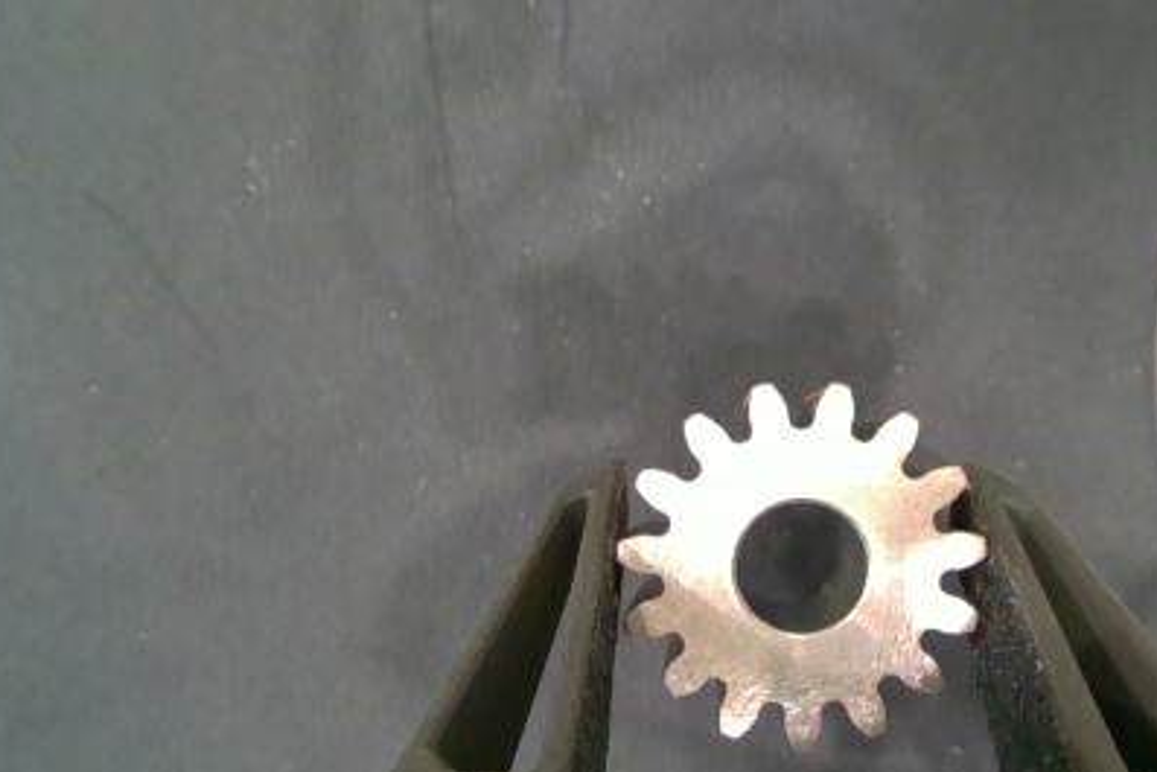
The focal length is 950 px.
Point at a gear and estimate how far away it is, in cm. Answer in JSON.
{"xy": [788, 467], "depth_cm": 11.2}
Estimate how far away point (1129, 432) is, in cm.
16.2
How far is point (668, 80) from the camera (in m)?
0.147
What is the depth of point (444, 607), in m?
0.164
